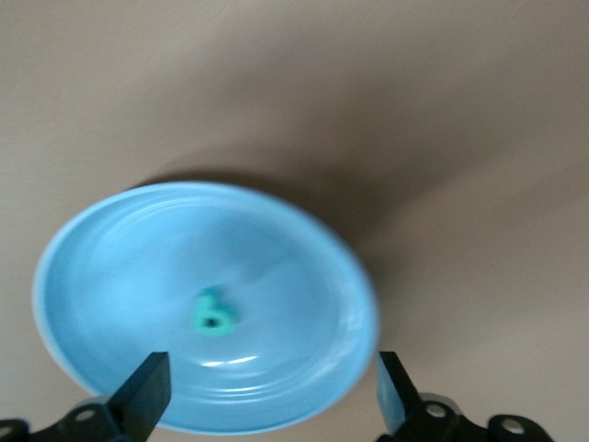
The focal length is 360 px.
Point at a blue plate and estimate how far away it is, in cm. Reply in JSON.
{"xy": [110, 267], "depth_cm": 20.9}
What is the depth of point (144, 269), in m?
0.213
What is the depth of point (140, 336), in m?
0.236
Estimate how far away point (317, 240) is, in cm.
18.9
